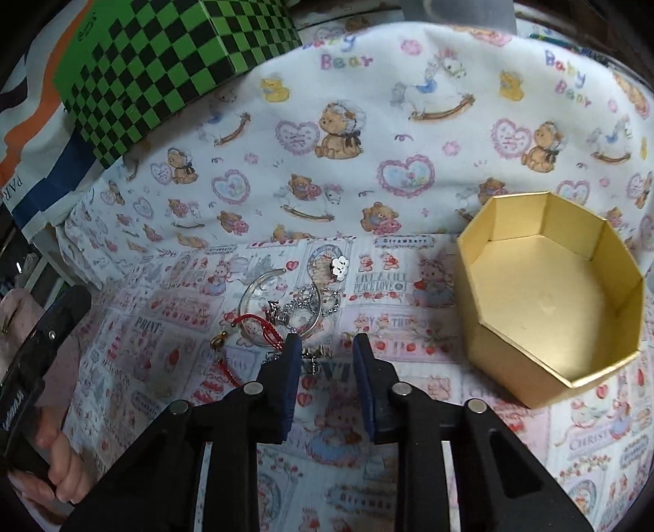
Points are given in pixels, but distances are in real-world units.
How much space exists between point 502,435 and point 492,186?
0.144m

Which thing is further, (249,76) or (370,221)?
(370,221)

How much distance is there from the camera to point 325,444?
4.14 inches

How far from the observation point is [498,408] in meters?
0.089

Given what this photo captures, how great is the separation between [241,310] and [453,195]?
0.171 m

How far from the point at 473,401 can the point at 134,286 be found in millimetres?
367

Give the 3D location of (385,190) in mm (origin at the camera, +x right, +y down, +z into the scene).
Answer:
(38, -56, 155)

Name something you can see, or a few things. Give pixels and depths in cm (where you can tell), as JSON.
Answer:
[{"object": "jewelry", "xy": [286, 311], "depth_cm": 16.8}, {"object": "thin silver bangle", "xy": [260, 280]}, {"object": "sparkly chain", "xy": [323, 303]}, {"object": "empty gold box", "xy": [548, 295]}, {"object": "red cord bracelet", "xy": [269, 330]}, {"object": "small silver charm", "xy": [315, 356], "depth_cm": 14.1}]

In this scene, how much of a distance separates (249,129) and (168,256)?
0.215m

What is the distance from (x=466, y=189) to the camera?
5.44 inches

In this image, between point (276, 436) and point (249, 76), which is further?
point (249, 76)

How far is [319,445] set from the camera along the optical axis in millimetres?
106

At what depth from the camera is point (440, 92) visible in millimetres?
95

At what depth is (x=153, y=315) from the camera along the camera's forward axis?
0.204 m

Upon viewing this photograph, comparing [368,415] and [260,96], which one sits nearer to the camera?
[368,415]

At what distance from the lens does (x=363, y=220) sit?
0.182 m

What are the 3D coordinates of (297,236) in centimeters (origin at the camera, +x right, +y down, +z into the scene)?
(-2.6, -3.4, 21.4)

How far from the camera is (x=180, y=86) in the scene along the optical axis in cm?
9.3
